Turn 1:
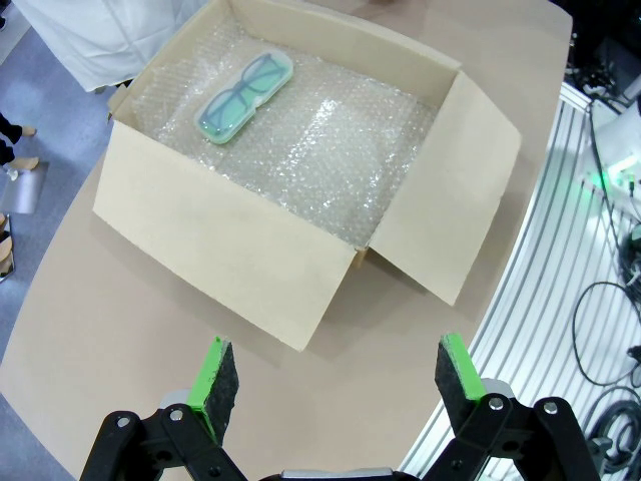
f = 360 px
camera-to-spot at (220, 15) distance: 45.4 cm
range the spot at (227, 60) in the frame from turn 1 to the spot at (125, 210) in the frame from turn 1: 27.7 cm
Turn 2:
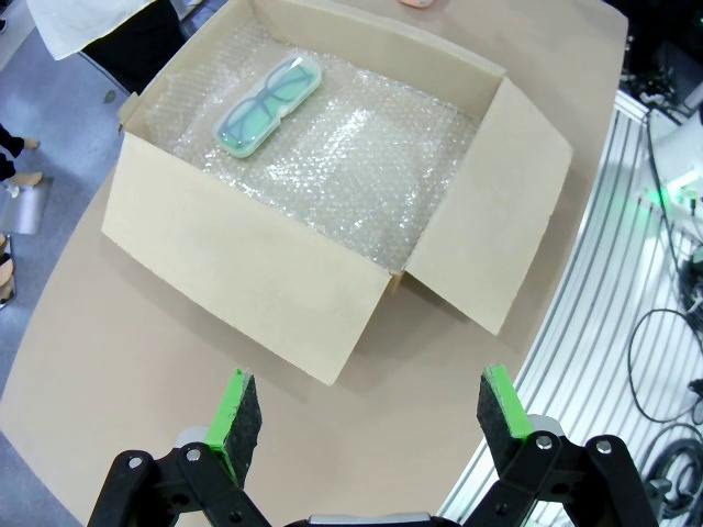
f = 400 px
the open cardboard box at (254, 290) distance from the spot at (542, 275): 32.2 cm
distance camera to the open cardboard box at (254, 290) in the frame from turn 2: 37.7 cm
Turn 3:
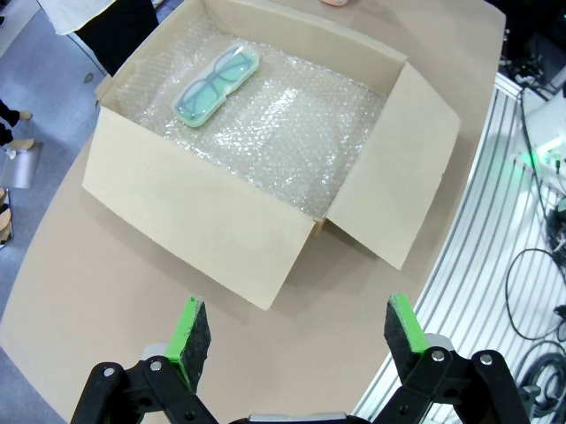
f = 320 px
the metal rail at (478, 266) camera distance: 55.6 cm
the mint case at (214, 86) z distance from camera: 45.9 cm
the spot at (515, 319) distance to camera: 52.1 cm
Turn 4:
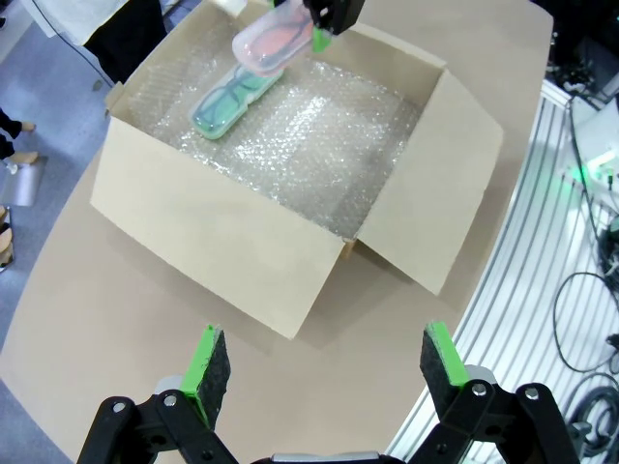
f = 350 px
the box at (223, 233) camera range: 37.3 cm
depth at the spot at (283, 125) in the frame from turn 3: 46.3 cm
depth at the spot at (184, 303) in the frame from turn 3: 42.4 cm
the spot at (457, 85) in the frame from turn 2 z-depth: 43.0 cm
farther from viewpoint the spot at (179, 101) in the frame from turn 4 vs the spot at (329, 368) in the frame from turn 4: the spot at (179, 101) in the frame from turn 4
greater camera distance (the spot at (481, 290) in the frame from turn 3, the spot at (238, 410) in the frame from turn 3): the spot at (481, 290) in the frame from turn 3
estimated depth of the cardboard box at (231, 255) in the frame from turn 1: 37.5 cm
